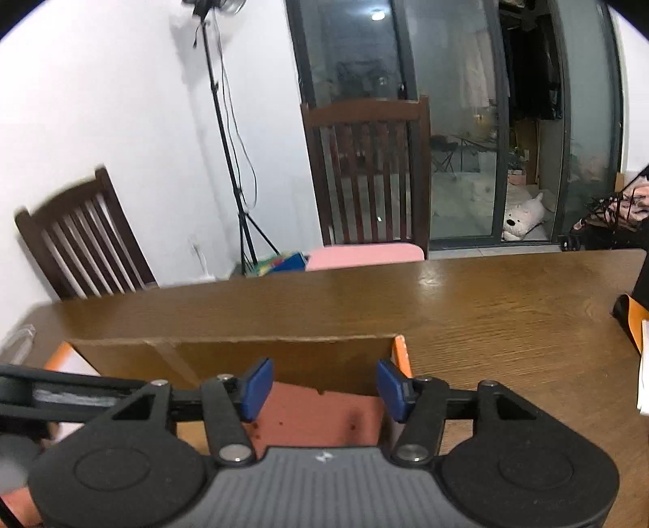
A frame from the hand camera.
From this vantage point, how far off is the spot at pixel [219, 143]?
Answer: 1.44m
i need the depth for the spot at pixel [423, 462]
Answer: 0.05m
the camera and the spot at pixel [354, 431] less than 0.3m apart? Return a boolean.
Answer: true
